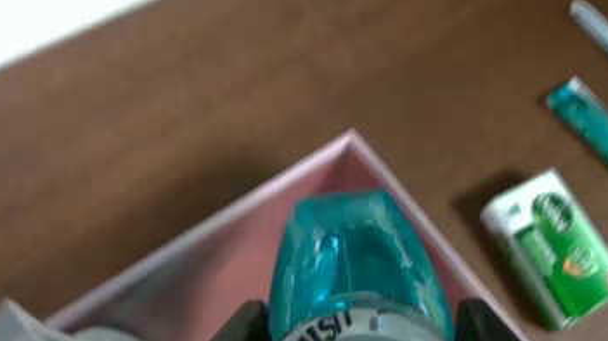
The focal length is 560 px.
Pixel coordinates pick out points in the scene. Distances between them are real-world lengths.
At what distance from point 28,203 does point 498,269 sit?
0.309 meters

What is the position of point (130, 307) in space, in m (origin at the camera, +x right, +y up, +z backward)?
(-0.086, -0.069, -0.302)

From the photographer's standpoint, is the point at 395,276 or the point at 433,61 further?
the point at 433,61

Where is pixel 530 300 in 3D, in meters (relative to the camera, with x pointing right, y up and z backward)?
(0.147, -0.084, -0.355)

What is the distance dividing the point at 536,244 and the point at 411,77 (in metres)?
0.157

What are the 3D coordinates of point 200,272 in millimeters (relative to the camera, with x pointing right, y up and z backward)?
(-58, -57, -333)

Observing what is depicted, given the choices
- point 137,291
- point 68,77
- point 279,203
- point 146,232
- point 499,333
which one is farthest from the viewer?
point 68,77

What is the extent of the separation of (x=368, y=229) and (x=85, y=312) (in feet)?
0.700

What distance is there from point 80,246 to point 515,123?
31.0cm

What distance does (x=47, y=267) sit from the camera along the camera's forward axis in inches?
14.61

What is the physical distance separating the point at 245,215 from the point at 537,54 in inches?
11.05

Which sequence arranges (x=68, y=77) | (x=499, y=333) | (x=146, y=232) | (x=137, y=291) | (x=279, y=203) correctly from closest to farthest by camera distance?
(x=499, y=333)
(x=137, y=291)
(x=279, y=203)
(x=146, y=232)
(x=68, y=77)

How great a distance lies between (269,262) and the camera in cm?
36.8

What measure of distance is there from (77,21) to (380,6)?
0.761 ft

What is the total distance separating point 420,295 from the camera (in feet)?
0.288

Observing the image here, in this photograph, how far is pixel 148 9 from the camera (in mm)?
450

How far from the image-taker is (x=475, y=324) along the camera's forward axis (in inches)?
3.19

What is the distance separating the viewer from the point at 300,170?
11.69 inches

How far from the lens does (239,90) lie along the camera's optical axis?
420 mm

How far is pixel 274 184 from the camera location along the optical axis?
0.963ft

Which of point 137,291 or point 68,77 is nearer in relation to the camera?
point 137,291

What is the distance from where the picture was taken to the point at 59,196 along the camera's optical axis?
390 millimetres
